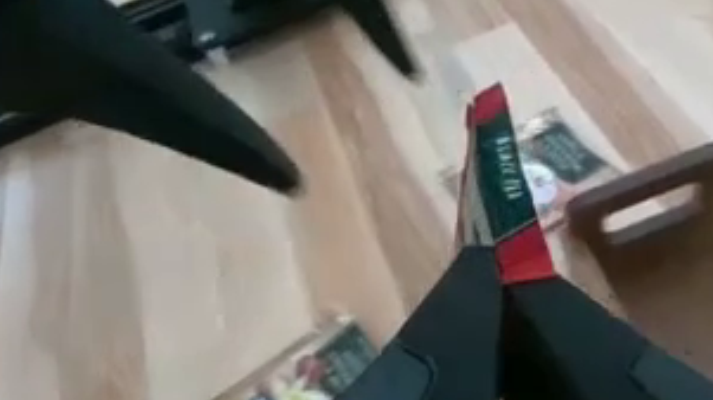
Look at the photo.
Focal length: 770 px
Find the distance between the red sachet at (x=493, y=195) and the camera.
4.6in, roughly.

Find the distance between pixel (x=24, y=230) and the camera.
19.8in, roughly.

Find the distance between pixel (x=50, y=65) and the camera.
6.3in, roughly.

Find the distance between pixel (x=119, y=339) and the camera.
16.5in, roughly.

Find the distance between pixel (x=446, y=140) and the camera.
17.1in, roughly.

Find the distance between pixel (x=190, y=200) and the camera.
18.5in, roughly.

